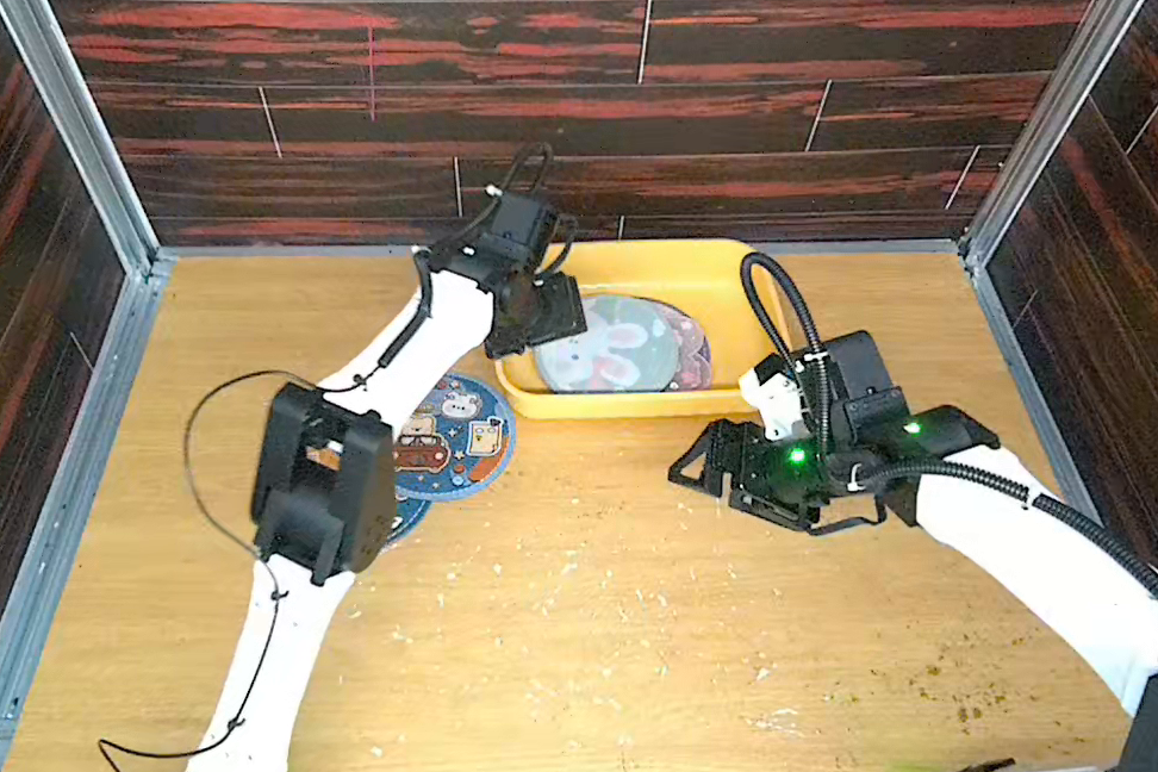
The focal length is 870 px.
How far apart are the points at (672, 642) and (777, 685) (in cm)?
10.7
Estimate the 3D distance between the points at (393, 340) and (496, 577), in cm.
36.5
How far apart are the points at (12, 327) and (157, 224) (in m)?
0.313
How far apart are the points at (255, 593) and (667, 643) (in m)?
0.433
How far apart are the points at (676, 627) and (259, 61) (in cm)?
77.3
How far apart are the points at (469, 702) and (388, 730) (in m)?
0.081
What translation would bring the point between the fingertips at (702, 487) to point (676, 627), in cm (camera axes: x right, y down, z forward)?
-1.7, 14.9, 4.4
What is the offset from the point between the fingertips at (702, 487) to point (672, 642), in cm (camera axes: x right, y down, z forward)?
-2.2, 16.2, 3.6
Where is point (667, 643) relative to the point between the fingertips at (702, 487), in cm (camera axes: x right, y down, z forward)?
-2.8, 16.2, 3.3
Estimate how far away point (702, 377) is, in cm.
106.2
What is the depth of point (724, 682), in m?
0.857
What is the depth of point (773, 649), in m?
0.877
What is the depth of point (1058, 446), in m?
1.076
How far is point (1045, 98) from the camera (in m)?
1.047
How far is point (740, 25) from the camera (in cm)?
96.0
